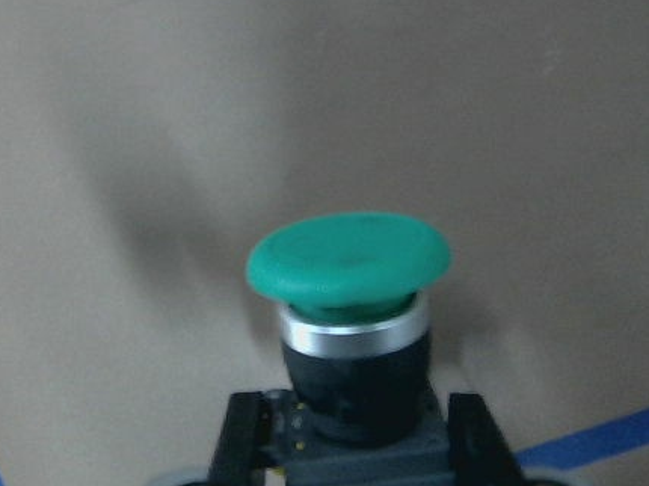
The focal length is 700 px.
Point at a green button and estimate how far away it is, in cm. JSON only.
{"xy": [341, 267], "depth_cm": 13.5}
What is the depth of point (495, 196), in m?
0.183
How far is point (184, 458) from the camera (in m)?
0.198
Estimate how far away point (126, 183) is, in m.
0.187
